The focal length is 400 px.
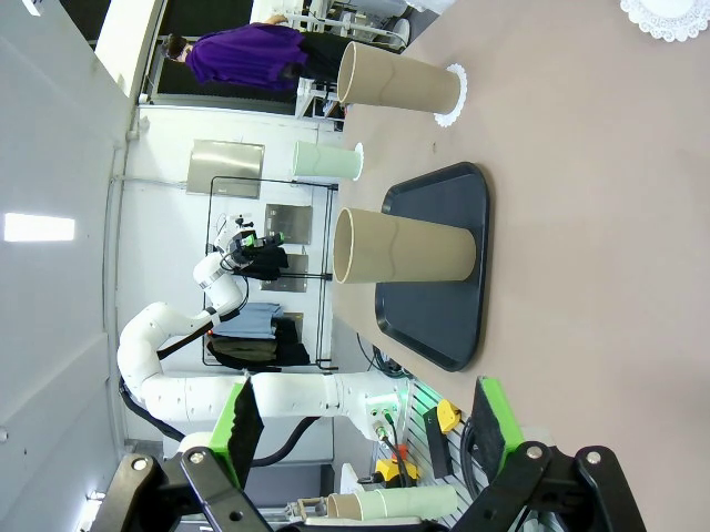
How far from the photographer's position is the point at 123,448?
145.64 inches

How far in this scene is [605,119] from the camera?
0.28m

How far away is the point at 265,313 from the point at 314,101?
6.955 feet

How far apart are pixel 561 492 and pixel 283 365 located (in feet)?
13.30

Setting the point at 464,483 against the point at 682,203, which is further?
the point at 464,483

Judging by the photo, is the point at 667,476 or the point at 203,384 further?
the point at 203,384

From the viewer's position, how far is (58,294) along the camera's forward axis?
8.225ft

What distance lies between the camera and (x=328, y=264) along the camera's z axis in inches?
169.68

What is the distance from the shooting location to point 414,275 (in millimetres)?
458

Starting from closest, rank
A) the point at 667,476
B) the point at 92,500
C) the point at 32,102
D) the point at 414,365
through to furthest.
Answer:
the point at 667,476 < the point at 414,365 < the point at 32,102 < the point at 92,500

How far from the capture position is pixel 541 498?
88mm

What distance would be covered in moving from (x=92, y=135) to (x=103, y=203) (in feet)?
2.48

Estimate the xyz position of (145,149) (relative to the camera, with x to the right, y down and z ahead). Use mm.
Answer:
(-2324, -1372, 3788)

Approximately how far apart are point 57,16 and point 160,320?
2395 mm

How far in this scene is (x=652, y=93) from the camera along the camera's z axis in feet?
0.74

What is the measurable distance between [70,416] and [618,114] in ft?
12.33

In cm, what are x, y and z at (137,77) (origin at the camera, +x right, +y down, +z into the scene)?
(-245.8, -218.7, 357.4)

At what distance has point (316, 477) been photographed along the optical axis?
15.306 feet

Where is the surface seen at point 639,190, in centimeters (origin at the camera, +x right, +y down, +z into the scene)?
(21.1, -6.5, 24.9)

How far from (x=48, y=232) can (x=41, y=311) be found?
0.58 m

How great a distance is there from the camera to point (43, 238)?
2212mm

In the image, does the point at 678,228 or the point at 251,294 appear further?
the point at 251,294

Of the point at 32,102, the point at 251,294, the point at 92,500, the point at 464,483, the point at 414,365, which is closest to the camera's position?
the point at 414,365
